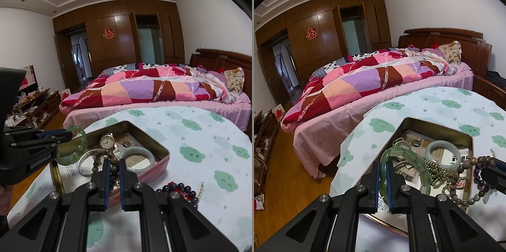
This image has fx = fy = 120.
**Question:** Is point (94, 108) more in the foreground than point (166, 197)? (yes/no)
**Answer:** No

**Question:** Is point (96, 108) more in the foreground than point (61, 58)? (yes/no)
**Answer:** Yes

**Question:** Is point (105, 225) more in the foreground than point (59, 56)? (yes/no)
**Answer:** Yes

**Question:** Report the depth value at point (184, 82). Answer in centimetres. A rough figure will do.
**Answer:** Around 93 centimeters

